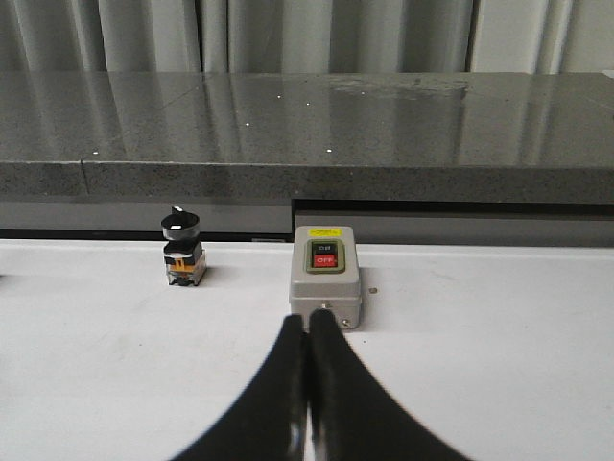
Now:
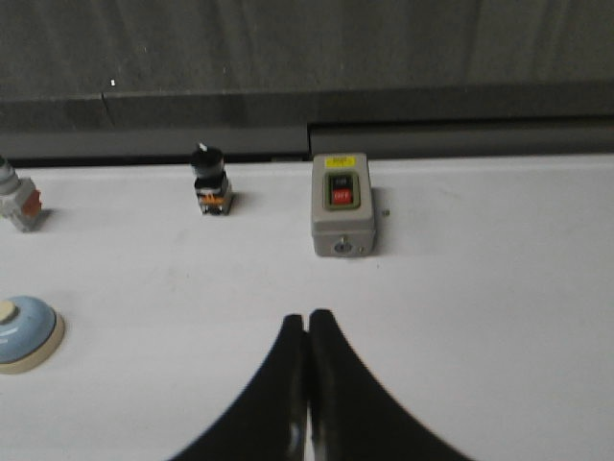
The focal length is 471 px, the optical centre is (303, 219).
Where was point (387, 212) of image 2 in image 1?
[374, 290]
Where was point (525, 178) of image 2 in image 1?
[520, 266]
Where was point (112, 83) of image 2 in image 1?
[95, 153]
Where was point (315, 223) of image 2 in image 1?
[293, 285]
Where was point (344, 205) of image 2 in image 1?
[327, 268]
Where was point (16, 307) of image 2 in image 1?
out of view
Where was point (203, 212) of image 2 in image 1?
[171, 283]
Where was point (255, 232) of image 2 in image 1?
[226, 305]
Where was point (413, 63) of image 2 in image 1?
[399, 150]
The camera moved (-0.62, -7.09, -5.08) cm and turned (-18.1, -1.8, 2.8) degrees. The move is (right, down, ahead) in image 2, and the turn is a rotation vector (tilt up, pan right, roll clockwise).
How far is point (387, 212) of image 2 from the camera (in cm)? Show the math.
In image 1: (374, 290)
Lens distortion: small
Without the rotation = (374, 290) rotated by (18.1, 1.8, -2.8) degrees = (389, 136)
Parallax in y = 136 - 212 = -76 px
Pixels from centre = 136 - 219 = -83 px
Depth = (focal length * move down - pixels from centre * move ahead) / parallax = (471 * (-7.09) - (-83) * (-5.08)) / (-76) = (-3339.39 - 421.64) / (-76) = -3761.03 / (-76) = 49.5 cm
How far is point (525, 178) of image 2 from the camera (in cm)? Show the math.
In image 1: (520, 266)
Lens distortion: small
Without the rotation = (520, 266) rotated by (18.1, 1.8, -2.8) degrees = (542, 103)
Parallax in y = 103 - 178 = -75 px
Pixels from centre = 103 - 219 = -116 px
Depth = (focal length * move down - pixels from centre * move ahead) / parallax = (471 * (-7.09) - (-116) * (-5.08)) / (-75) = (-3339.39 - 589.28) / (-75) = -3928.67 / (-75) = 52.4 cm
